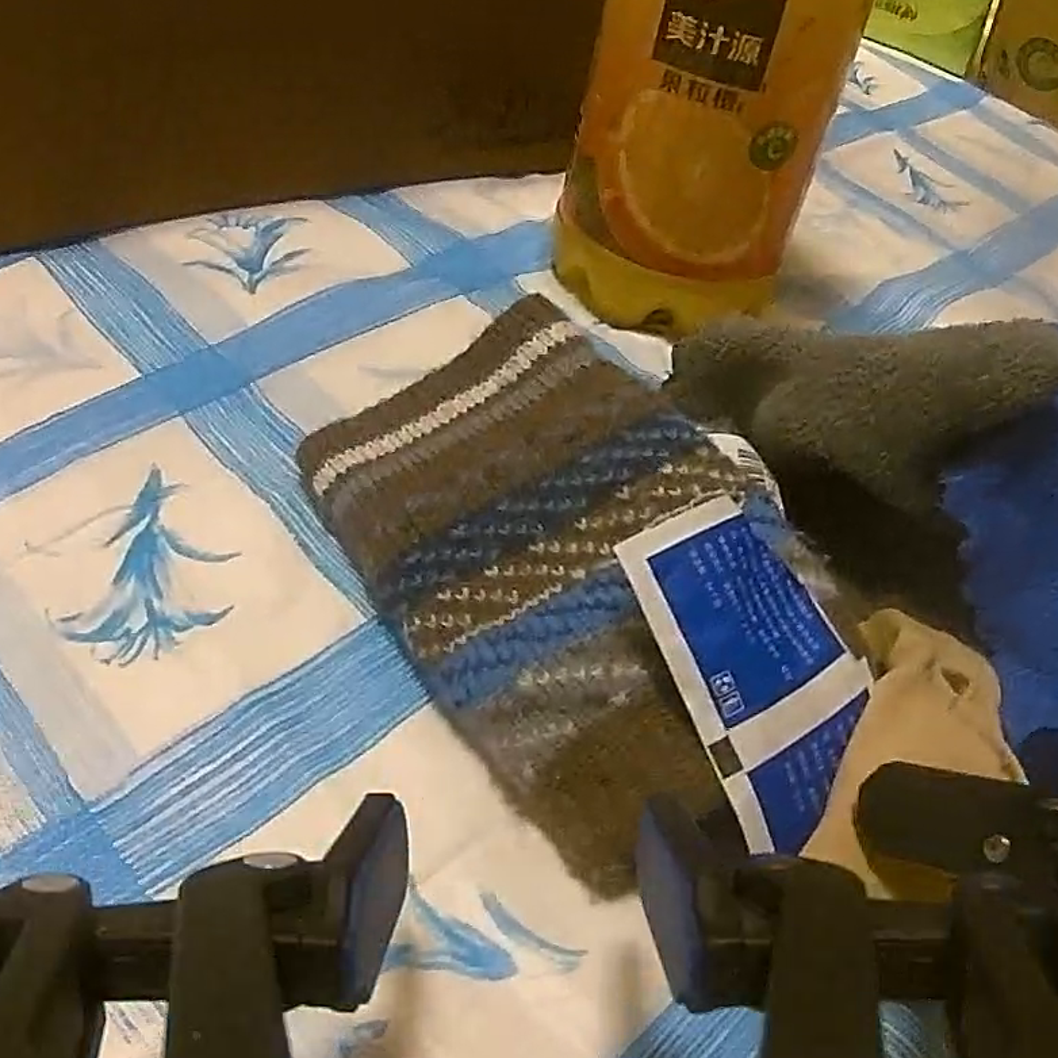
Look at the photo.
compared to the blue paper label, is the open dark brown box at (x=229, y=54) farther from or closer to the camera? Return JSON.
Answer: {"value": "farther"}
which way does the orange juice bottle need to move to get to the open dark brown box at (x=229, y=54)? left or right? Return JSON.
Answer: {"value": "left"}
On the screen, which way vertically is the grey fuzzy cloth at (x=877, y=391) from the blue paper label? Up or down? Return JSON.
Answer: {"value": "up"}
Which way does the grey fuzzy cloth at (x=877, y=391) need to move, left or right, to be horizontally centred in the photo? Return JSON.
Answer: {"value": "left"}
Relative to the open dark brown box at (x=229, y=54), is the blue paper label up or down in the image? Return JSON.
Answer: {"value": "down"}
The blue paper label stays where it is. Does the orange juice bottle need to move up or down in the image to get there? Return JSON.
Answer: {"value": "down"}
To get to the open dark brown box at (x=229, y=54) in this view, which way must the blue paper label slide, left or right? Return JSON.
Answer: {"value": "left"}
